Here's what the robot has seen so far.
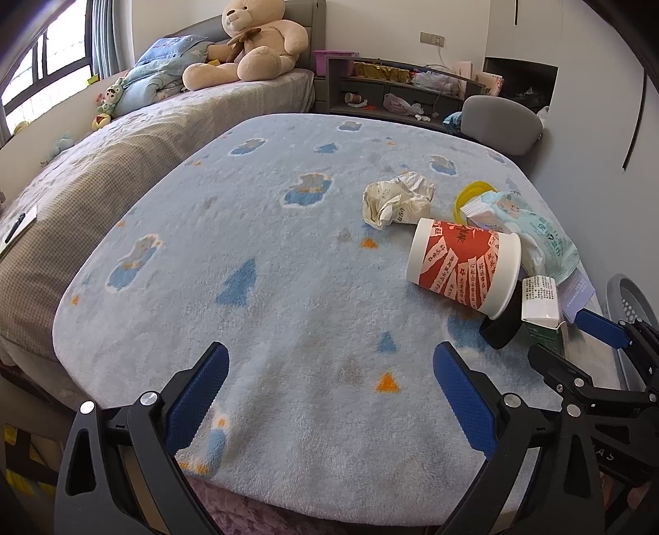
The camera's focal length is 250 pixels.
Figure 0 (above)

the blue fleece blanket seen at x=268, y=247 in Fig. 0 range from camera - 231 mm
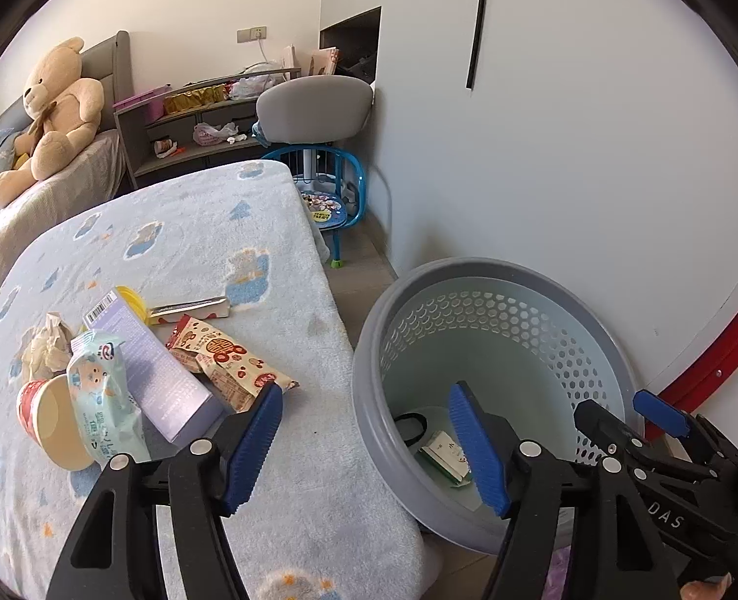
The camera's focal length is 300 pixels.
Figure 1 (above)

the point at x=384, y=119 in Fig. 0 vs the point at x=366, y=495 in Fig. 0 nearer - the point at x=366, y=495 in Fig. 0
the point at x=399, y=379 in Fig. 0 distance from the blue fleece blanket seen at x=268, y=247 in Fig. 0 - 161 mm
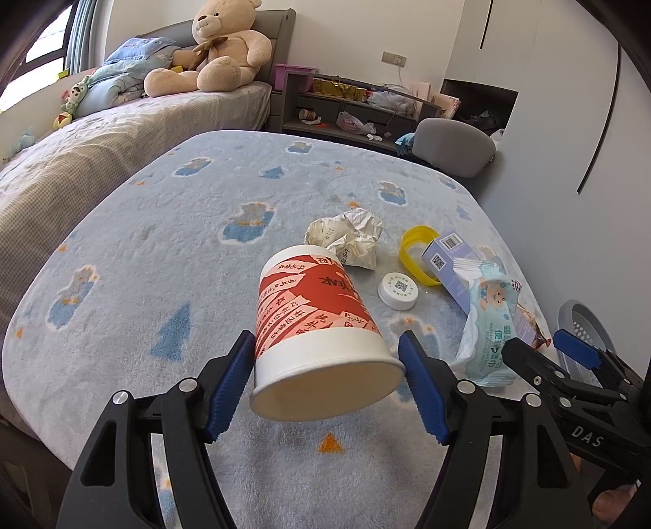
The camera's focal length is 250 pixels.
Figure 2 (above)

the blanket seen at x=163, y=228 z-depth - 242 mm
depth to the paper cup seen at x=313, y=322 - 95 mm
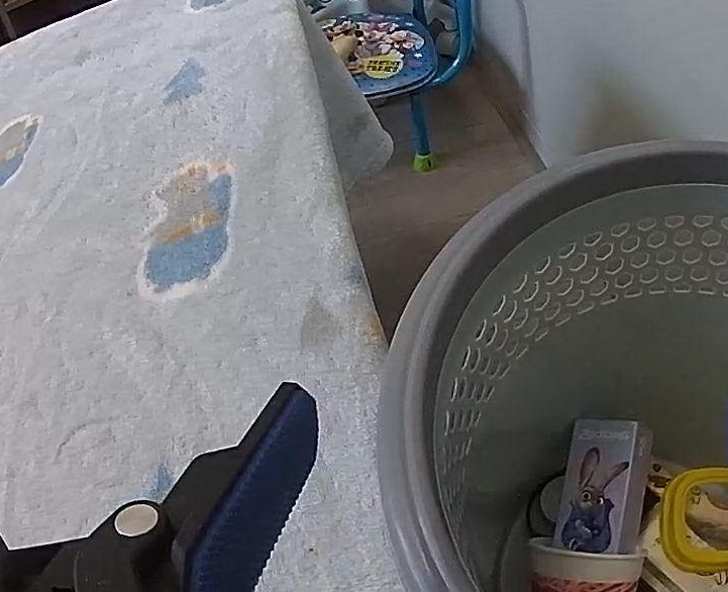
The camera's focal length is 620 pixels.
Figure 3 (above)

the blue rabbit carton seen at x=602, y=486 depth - 335 mm
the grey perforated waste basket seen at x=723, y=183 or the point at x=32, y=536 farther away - the grey perforated waste basket seen at x=723, y=183
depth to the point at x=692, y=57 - 446 mm
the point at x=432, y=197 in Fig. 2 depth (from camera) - 425 mm
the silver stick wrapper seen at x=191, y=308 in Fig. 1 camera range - 230 mm
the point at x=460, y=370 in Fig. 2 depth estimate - 183 mm
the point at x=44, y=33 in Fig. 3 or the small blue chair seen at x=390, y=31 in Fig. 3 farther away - the small blue chair seen at x=390, y=31 in Fig. 3
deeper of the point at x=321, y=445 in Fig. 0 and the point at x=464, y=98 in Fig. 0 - the point at x=464, y=98 in Fig. 0
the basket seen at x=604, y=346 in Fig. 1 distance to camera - 233 mm
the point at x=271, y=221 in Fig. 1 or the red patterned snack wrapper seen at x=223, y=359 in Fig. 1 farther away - the point at x=271, y=221 in Fig. 1
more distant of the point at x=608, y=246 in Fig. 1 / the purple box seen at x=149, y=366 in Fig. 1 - the point at x=608, y=246 in Fig. 1
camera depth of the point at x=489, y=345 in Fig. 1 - 342 mm
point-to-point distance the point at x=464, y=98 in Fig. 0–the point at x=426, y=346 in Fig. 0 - 1644 mm
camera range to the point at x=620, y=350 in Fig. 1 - 215 mm
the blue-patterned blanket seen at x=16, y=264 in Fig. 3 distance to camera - 310 mm
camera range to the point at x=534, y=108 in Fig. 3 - 872 mm
